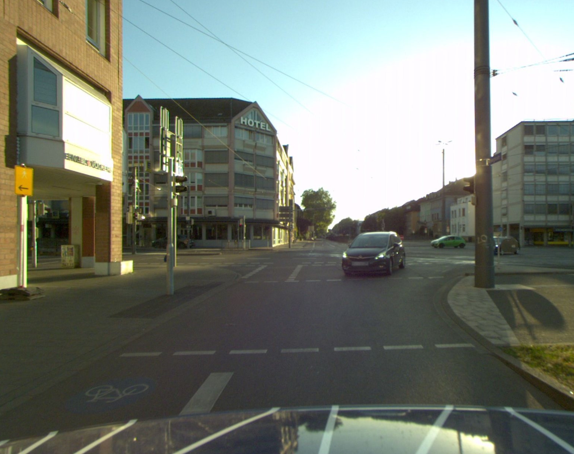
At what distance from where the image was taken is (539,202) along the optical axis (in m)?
47.4

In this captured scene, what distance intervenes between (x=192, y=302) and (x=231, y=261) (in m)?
12.2

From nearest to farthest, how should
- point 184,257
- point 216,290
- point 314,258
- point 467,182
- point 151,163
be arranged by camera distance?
point 467,182 → point 216,290 → point 314,258 → point 184,257 → point 151,163

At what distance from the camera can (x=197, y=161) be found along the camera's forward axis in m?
45.8

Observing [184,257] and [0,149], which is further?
[184,257]

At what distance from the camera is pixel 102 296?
31.4 feet

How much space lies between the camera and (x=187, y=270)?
53.9 ft

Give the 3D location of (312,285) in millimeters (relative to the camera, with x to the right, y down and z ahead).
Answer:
(900, 1941, 11123)

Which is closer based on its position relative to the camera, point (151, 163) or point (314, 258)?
point (314, 258)

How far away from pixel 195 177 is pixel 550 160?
52.6 metres

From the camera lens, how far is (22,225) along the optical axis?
974 centimetres

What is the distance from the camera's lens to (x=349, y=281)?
11.8 metres

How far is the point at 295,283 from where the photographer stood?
12.1m

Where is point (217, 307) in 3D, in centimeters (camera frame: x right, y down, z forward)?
(-157, 193, 833)

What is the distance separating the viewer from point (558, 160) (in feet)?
155

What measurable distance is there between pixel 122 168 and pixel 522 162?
55409mm

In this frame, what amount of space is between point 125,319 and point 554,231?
59.8 m

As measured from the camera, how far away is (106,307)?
27.6 ft

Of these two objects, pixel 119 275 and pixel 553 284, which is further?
pixel 119 275

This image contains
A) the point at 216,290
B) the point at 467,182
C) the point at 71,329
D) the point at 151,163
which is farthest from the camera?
the point at 151,163

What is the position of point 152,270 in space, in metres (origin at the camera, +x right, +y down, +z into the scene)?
(-5.84, 1.99, 16.16)

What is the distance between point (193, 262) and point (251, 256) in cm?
477

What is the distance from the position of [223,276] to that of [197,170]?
113 feet
